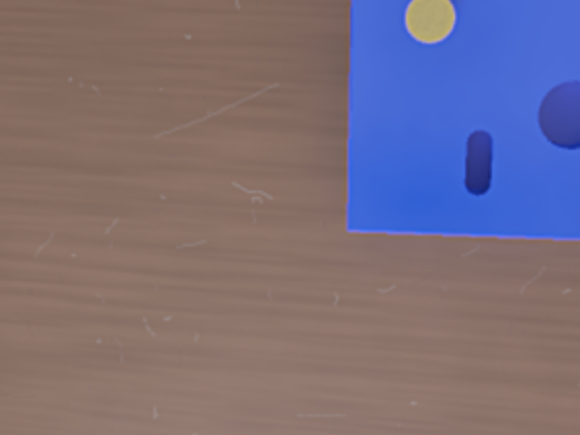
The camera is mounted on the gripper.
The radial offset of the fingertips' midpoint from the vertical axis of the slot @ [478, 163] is 0.044 metres.
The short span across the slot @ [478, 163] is 0.007 metres.
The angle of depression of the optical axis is 75 degrees.
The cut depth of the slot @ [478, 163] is 0.010 metres.
